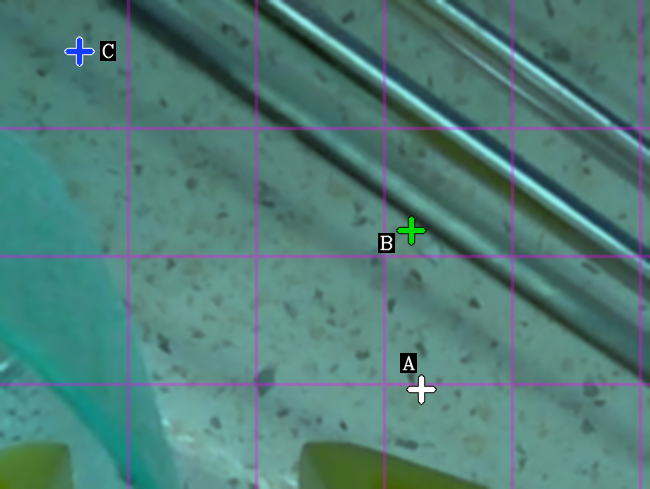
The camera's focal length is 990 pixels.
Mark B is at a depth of 17.0 centimeters.
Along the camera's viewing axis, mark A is 18.0 centimeters out.
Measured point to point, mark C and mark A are 8.3 centimeters apart.
